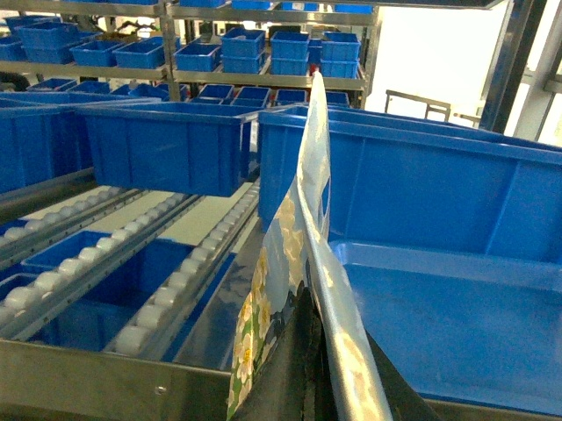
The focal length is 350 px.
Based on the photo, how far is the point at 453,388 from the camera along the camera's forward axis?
0.278 m

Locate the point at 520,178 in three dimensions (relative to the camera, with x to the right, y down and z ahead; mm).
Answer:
(288, -50, 435)

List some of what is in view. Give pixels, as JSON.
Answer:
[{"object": "flower gift bag", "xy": [307, 184]}]

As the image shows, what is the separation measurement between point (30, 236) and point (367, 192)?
1.680 ft

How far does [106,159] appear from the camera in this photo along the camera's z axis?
0.752 meters

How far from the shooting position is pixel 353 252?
469mm

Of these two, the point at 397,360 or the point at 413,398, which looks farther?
the point at 397,360

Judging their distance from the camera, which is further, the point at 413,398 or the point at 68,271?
the point at 68,271

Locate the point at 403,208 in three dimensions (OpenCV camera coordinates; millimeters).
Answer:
(151, -13, 460)

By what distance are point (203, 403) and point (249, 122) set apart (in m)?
0.620

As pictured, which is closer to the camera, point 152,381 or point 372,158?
point 152,381

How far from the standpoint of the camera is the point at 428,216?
461 millimetres

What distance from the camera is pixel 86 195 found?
78.3cm

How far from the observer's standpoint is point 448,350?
0.328 metres

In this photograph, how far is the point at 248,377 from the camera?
143 mm

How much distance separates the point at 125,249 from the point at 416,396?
552mm

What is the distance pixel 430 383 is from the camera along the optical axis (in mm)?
282

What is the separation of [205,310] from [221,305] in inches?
0.65
